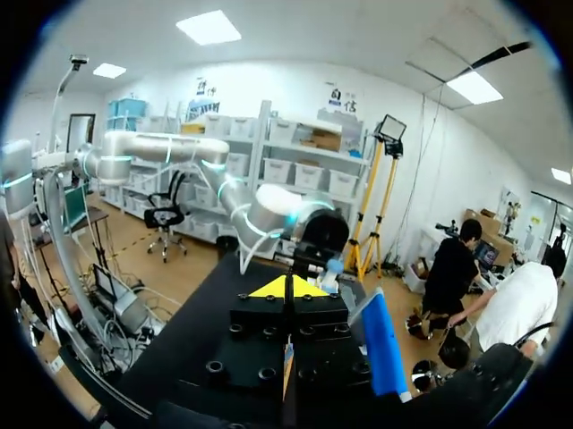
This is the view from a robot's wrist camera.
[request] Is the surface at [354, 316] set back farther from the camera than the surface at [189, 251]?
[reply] Nope.
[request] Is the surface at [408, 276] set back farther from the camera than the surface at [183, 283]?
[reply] Yep.
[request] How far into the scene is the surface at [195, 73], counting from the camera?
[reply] Roughly 7.1 ft.
